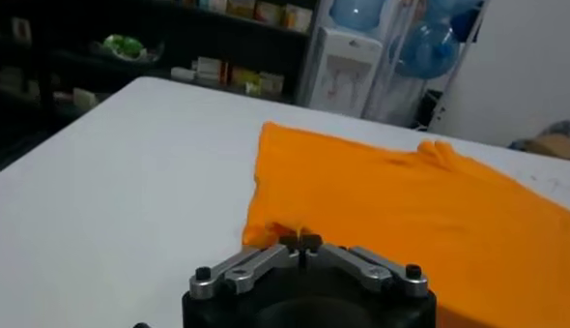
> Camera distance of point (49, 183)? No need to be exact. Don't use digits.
Thirty-four centimetres.
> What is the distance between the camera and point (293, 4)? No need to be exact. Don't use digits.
One hundred eighty-four centimetres.
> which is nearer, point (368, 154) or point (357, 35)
Point (368, 154).
